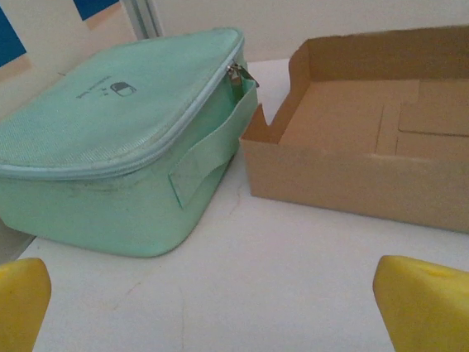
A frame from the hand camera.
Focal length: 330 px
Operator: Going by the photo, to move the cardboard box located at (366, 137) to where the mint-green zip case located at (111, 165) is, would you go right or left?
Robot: Left
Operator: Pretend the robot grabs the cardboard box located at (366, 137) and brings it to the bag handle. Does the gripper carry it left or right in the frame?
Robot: Left
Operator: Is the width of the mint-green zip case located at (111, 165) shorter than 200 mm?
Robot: Nope
